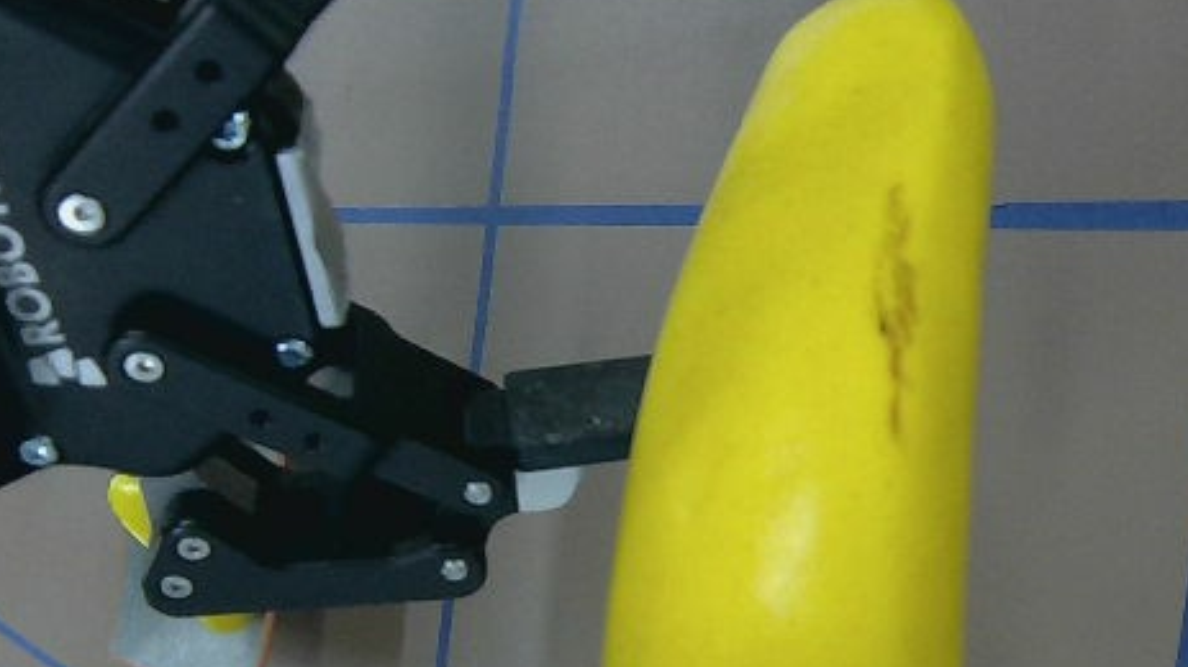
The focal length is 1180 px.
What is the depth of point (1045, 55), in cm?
43.6
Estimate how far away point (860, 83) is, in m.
0.150
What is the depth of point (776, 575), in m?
0.126
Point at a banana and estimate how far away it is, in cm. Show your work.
Location: (781, 663)
Edges: (624, 508), (965, 524)
Apparent span = √((965 - 624)² + (524 - 508)²) = 341 px
True span ≈ 3.9 cm
Depth = focal length × true span / apparent span = 1180 × 3.9 / 341 = 13.5 cm
